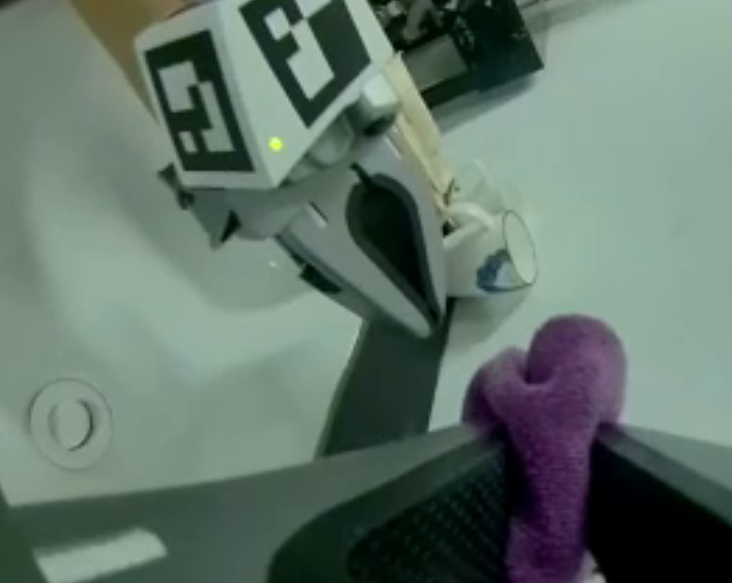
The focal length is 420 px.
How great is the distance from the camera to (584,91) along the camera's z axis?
575mm

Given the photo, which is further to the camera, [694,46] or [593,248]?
[694,46]

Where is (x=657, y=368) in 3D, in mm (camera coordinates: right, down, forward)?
(204, 67, 262)

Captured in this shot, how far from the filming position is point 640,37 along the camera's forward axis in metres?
0.585

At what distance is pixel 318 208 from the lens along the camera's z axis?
0.686ft

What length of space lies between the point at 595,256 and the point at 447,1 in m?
0.588

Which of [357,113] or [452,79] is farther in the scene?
[452,79]

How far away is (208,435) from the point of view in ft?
1.143

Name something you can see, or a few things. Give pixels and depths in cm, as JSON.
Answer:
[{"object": "cloth", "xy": [542, 433], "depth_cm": 9.2}]

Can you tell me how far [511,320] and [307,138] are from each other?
28.9 centimetres

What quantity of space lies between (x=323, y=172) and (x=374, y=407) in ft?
0.644

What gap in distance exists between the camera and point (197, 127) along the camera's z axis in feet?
0.570

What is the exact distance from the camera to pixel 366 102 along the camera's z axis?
190mm

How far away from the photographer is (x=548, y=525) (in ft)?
0.316

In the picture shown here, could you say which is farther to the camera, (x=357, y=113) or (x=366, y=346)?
(x=366, y=346)

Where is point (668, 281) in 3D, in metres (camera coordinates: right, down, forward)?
(0.247, 0.001, 0.294)

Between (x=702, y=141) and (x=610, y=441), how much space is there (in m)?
0.458

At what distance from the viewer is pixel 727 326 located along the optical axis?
235 mm
